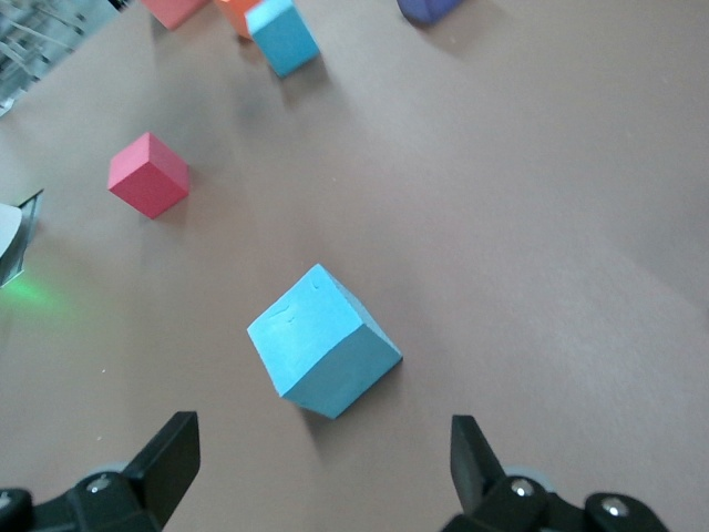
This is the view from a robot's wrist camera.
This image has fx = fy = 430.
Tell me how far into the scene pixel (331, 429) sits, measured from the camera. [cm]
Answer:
28.1 centimeters
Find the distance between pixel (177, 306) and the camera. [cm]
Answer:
41.3 centimeters
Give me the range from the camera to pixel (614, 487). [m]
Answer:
0.201 meters
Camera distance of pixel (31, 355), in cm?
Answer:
49.0 centimeters
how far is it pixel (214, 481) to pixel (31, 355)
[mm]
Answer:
338 millimeters
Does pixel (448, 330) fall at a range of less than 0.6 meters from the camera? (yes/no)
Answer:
yes
